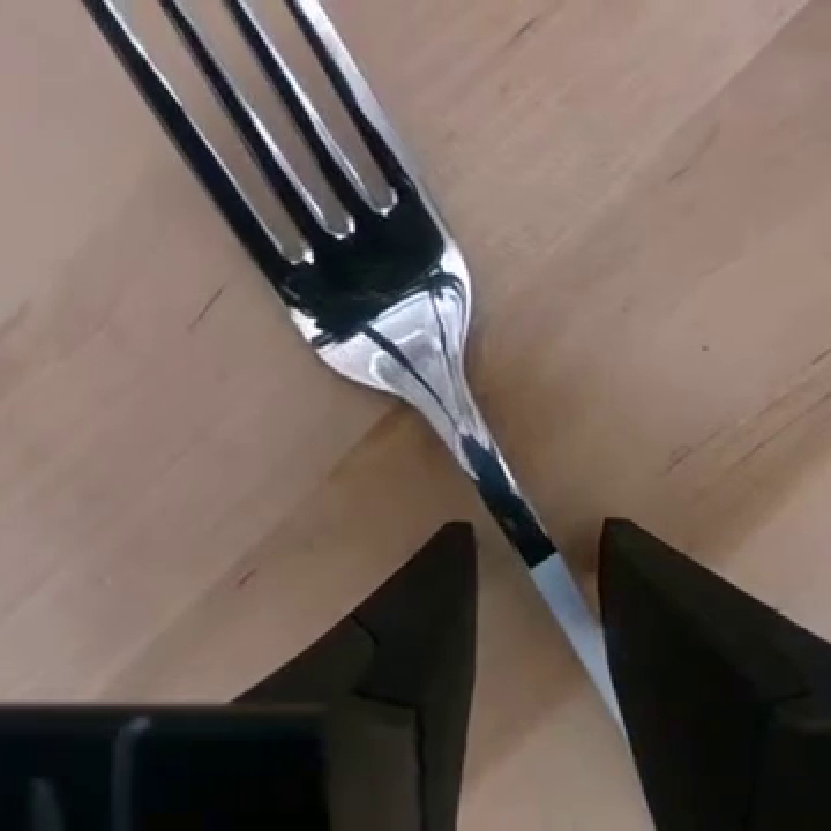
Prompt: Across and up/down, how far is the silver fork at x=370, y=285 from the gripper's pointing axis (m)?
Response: The gripper should go 0.025 metres to the left and 0.037 metres up.

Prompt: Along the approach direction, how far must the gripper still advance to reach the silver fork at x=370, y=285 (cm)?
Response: Close to 0.5 centimetres.

